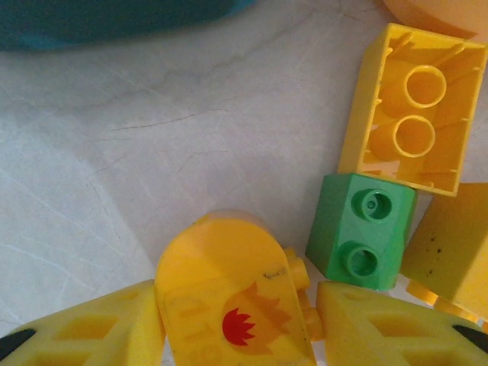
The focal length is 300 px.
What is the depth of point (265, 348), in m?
0.08
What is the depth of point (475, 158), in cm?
11.3
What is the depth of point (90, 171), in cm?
11.4
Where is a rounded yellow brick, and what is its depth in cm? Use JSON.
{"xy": [221, 267], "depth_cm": 8.0}
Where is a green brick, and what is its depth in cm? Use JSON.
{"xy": [362, 240], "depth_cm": 8.4}
